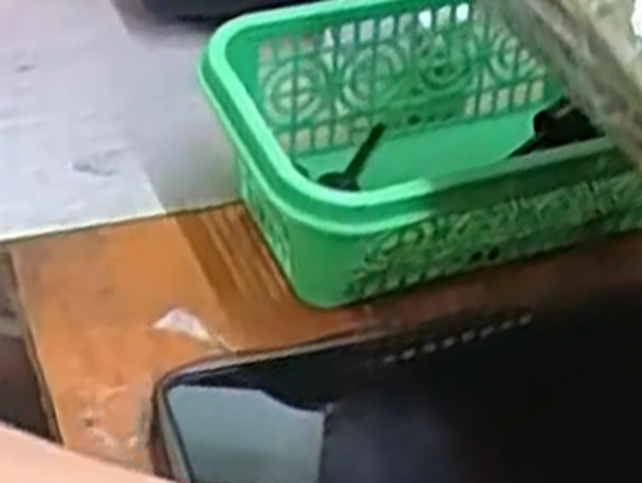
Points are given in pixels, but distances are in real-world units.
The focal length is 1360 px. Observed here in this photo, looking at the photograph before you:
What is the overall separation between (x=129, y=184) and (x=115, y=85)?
59 millimetres

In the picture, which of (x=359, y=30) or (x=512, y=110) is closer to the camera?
(x=359, y=30)

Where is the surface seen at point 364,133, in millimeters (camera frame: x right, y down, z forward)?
(15, -37, 467)

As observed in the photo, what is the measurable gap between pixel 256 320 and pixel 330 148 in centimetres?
7.9

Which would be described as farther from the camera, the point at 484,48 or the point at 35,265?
the point at 484,48

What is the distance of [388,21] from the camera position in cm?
44.6

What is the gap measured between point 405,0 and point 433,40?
0.066 ft

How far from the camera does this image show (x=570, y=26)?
1.034 feet

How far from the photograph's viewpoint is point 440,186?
38.1cm

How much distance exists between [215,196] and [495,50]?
0.11m

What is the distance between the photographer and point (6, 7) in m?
0.51

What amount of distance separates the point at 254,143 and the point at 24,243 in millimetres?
95

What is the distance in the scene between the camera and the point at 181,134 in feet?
1.52

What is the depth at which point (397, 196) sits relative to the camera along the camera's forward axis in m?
0.38

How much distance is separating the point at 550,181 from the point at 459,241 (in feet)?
0.12

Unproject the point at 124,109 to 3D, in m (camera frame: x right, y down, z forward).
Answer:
(-0.070, -0.047, 0.477)

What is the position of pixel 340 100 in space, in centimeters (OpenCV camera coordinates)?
(0.7, -4.7, 45.4)

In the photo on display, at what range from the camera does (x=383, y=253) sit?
0.40 m

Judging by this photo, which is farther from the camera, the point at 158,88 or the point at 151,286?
the point at 158,88

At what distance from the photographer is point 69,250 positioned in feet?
1.37

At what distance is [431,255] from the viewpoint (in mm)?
414
